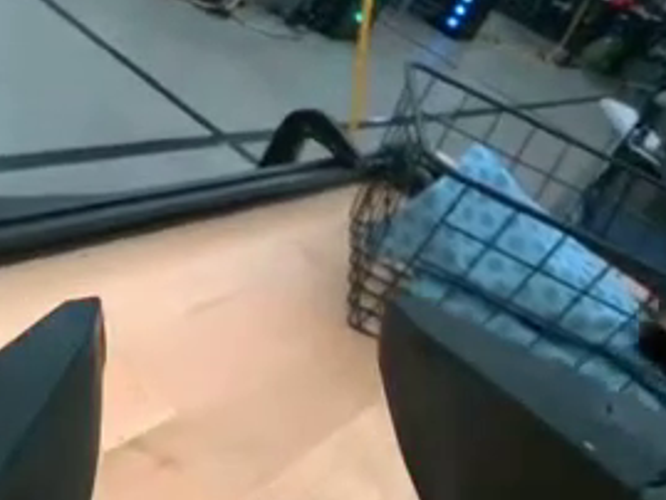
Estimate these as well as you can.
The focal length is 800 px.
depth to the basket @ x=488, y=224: 0.51 m
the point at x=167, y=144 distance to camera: 2.56 m
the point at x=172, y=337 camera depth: 0.40 m
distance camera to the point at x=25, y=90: 2.38 m
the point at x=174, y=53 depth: 3.27 m
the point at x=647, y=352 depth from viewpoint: 0.33 m
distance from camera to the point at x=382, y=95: 4.08 m
